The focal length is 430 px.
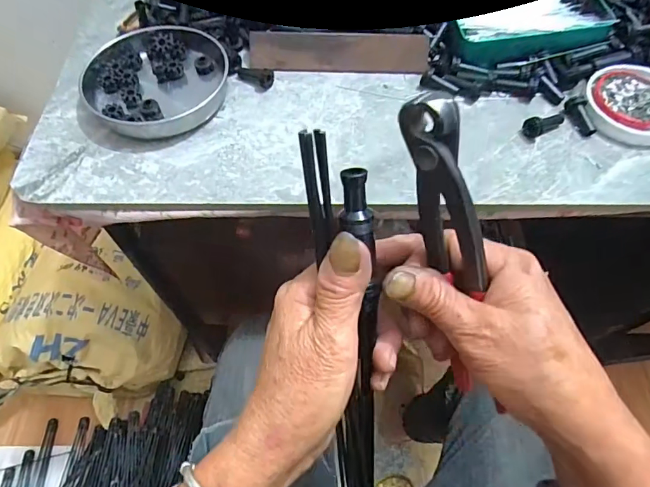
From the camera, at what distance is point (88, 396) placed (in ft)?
3.082

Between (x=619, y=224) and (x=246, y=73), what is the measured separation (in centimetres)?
72.8

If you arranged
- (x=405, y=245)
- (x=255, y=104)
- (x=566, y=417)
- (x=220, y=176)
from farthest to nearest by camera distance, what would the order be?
1. (x=255, y=104)
2. (x=220, y=176)
3. (x=405, y=245)
4. (x=566, y=417)

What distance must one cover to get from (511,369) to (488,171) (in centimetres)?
23.1

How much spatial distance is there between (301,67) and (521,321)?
34.8 centimetres

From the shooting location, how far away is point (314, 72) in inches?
17.79

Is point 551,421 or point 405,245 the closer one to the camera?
point 551,421

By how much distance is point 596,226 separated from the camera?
0.855 metres

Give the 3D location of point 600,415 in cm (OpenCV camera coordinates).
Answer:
(12.2, 7.6, 19.9)

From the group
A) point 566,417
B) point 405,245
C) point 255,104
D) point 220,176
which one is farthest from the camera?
point 255,104

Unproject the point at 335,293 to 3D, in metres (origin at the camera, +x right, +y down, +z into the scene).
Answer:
(0.005, 0.024, 0.211)

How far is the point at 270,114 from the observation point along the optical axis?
16.80 inches

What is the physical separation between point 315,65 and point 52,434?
1.038 meters

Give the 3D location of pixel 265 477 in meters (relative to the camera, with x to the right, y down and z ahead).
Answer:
(-0.029, 0.113, 0.208)

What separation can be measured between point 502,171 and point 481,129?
5.3 cm

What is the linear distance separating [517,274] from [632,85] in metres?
0.341

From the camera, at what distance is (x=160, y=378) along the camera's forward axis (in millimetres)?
934

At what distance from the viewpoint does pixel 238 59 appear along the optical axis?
45.6 cm

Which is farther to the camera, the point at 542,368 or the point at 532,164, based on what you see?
the point at 532,164

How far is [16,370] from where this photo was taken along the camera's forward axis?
2.935 ft

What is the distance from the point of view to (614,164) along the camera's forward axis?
39.9 cm

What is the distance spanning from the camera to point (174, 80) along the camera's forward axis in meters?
0.452

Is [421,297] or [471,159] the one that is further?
[471,159]
